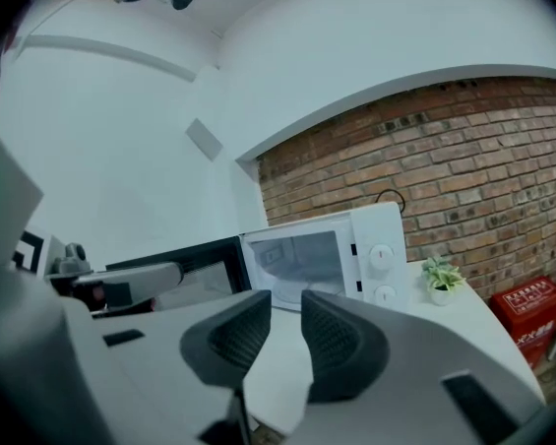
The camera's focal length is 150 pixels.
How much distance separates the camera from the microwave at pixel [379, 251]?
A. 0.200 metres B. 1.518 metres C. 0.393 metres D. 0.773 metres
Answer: A
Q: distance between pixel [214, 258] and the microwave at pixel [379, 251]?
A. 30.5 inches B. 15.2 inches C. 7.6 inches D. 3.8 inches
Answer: B
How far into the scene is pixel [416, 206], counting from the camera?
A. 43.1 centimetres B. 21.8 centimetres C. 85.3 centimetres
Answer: A
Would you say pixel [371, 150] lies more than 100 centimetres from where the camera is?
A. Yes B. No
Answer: B
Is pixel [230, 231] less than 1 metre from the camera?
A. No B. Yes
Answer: B
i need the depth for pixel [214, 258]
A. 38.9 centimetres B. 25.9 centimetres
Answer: A
